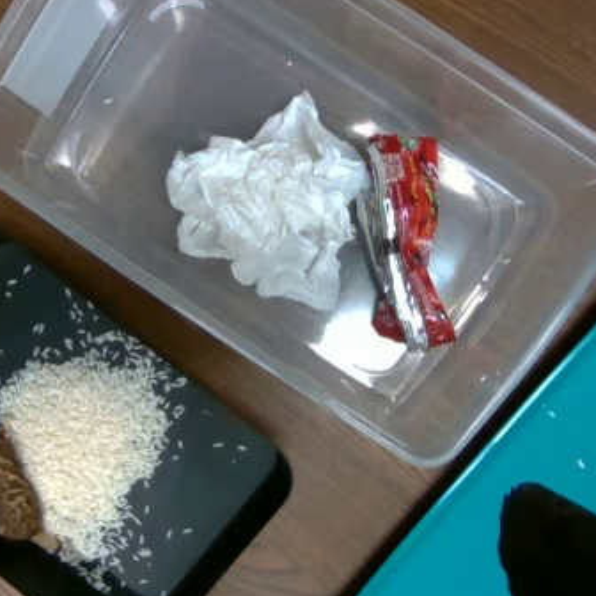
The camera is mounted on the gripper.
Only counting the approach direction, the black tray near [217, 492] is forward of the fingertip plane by 9.3 inches.
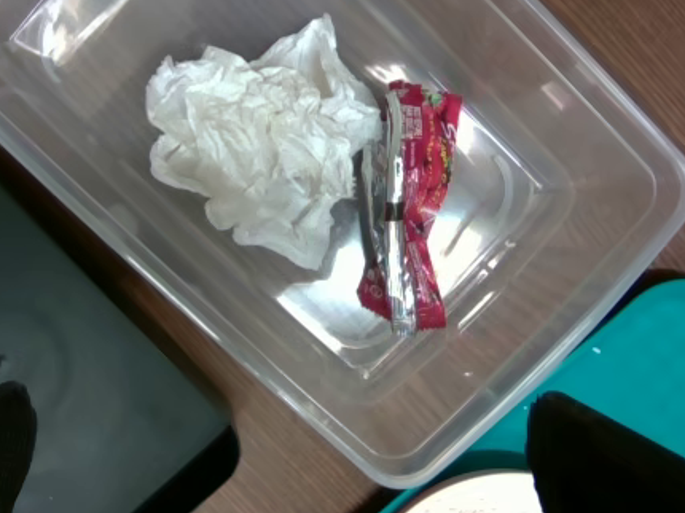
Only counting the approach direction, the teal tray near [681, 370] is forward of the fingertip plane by 7.1 inches.
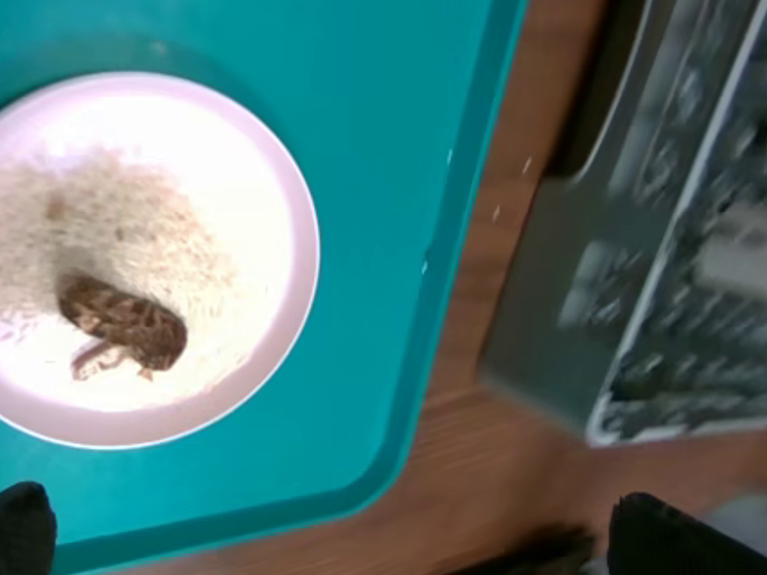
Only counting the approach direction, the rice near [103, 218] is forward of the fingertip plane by 7.3 inches.
